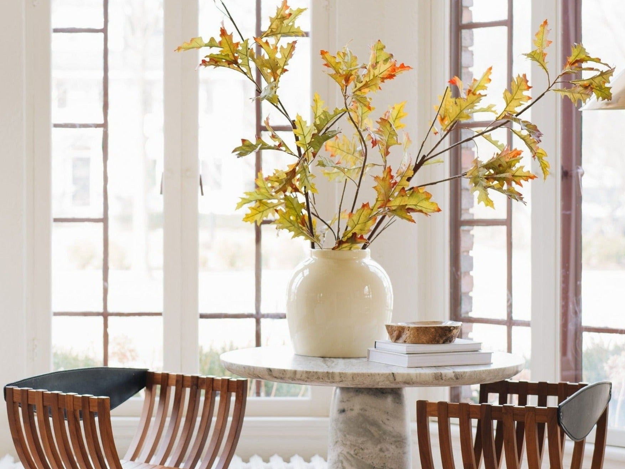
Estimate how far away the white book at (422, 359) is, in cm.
335.2
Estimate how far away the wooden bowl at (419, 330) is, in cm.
336.5
